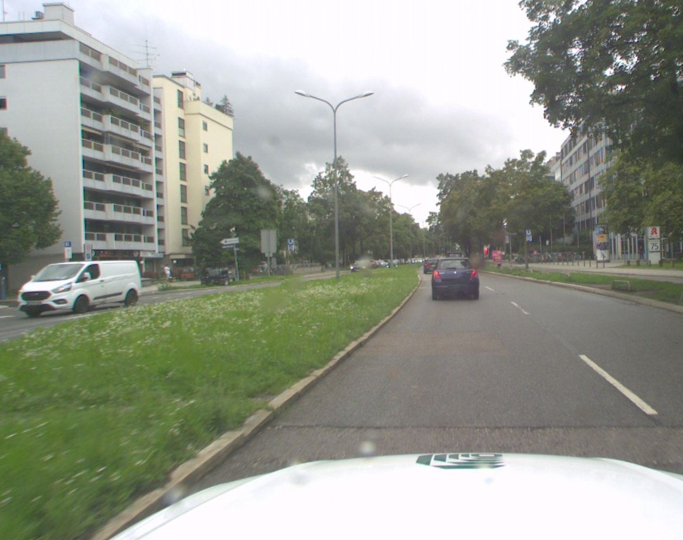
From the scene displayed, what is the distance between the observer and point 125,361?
7457mm

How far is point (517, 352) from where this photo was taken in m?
7.87

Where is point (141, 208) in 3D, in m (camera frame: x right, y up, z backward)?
(-20.80, 6.76, -63.31)

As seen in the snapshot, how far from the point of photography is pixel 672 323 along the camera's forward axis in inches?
389

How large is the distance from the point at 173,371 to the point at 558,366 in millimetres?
4886

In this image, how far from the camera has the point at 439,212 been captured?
229ft

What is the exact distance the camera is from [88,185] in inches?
2134

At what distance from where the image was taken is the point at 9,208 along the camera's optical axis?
157 ft

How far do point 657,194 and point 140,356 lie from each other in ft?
155

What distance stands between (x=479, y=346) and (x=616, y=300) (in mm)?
9273

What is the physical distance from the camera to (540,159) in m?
37.0

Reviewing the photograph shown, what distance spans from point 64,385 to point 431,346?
16.4ft

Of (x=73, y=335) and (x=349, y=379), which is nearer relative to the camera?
(x=349, y=379)

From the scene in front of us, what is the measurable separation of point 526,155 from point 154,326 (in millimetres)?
33024

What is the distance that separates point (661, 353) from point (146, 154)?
62900mm

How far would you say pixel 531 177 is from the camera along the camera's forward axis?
36455 millimetres

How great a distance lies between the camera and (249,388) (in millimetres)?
5929

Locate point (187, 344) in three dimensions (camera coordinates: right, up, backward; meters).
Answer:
(-2.26, -1.14, -8.99)

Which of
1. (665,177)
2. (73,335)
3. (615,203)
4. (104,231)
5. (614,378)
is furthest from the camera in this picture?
(104,231)

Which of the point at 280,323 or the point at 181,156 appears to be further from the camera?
the point at 181,156

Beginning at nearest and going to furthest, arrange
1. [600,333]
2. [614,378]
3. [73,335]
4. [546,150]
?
[614,378] < [600,333] < [73,335] < [546,150]

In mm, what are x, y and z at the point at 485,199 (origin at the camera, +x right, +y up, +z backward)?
(14452, 6825, -50274)

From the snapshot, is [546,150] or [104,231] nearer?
[546,150]
